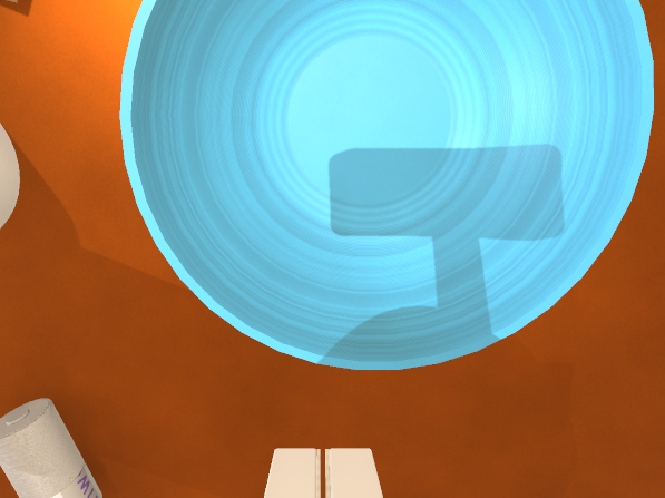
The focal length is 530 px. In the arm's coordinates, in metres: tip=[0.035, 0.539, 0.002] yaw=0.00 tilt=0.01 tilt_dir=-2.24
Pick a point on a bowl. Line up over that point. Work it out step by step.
Bowl: at (384, 145)
Going straight down, the gripper lands at: (322, 303)
Gap right in the image ≈ 0.023 m
Gap up in the image ≈ 0.050 m
Image right, in the arm's axes = (cos(yaw), sin(yaw)) = (cos(0.00), sin(0.00)) = (1.000, 0.000)
Image up, in the arm's axes = (-sin(yaw), cos(yaw)) = (0.000, 1.000)
Move = gap right × image right + gap up × image up = 0.023 × (1.000, 0.000) + 0.050 × (0.000, 1.000) = (0.023, 0.050) m
New position = tip + move = (0.035, 0.539) + (0.023, 0.050) = (0.058, 0.589) m
Length of the move = √(0.023² + 0.050²) = 0.055 m
Lined up already (within 0.02 m)? 0.055 ≥ 0.02, so no
